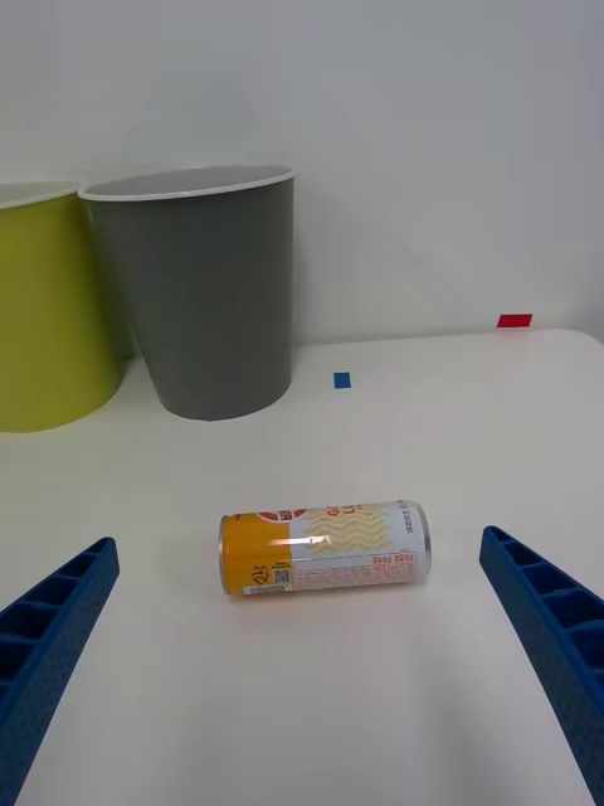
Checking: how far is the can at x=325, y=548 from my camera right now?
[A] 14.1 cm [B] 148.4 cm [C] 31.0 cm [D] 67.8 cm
[C]
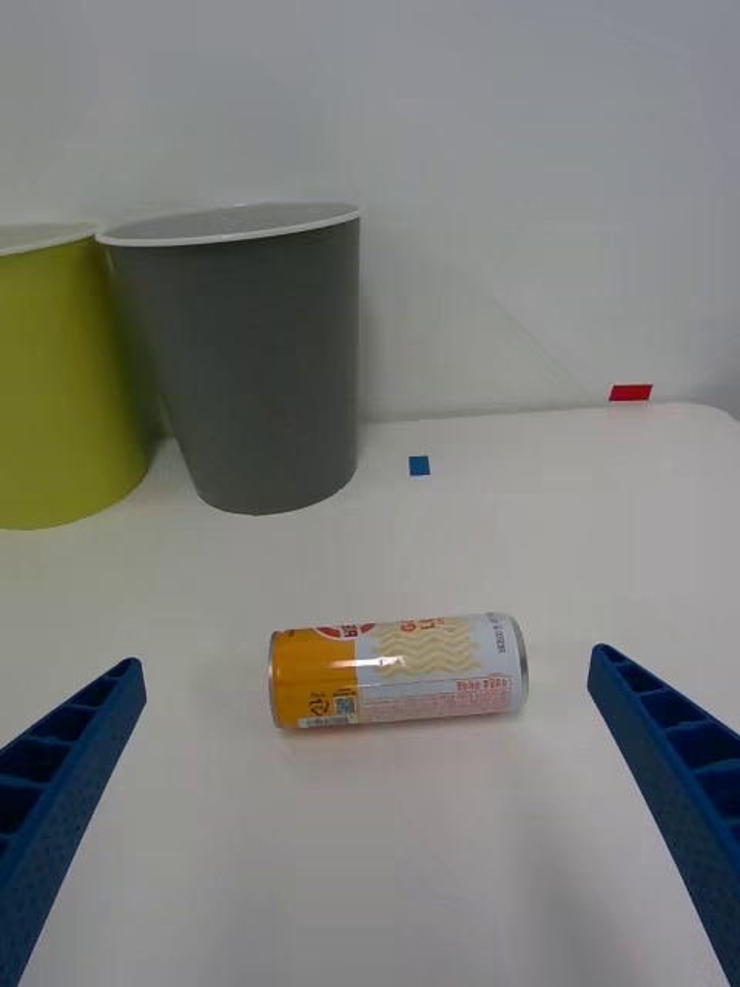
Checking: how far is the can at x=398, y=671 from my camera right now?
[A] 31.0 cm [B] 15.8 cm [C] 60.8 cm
[A]
